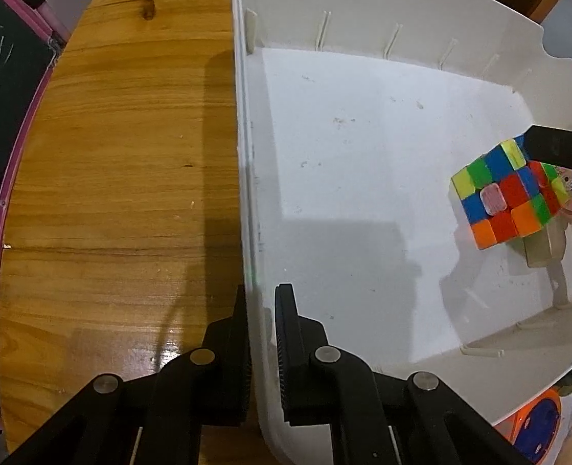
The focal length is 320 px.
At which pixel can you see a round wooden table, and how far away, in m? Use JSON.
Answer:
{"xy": [130, 159], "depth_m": 0.164}

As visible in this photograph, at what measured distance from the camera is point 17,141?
0.274m

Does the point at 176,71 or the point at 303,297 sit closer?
the point at 303,297

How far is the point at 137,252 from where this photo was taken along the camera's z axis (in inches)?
5.94

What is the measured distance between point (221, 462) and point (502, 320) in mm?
192

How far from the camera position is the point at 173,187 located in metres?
0.164

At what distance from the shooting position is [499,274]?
18.0 cm

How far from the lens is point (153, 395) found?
0.061m

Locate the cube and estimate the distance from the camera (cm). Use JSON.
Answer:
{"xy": [503, 202], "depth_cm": 15.8}

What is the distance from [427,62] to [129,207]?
256 millimetres

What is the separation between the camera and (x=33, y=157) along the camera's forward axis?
0.152 m

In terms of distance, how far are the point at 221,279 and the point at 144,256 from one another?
42 mm

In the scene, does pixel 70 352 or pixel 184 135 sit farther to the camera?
pixel 184 135

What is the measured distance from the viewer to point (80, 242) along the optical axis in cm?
14.6

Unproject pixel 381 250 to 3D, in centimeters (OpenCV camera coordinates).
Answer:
(5.3, 1.1, 17.0)

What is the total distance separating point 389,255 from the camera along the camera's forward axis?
0.559ft

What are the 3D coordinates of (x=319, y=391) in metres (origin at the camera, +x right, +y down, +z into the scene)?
(0.009, 0.040, 0.072)

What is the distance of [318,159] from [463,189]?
0.334ft

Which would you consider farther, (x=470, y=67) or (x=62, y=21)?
(x=62, y=21)
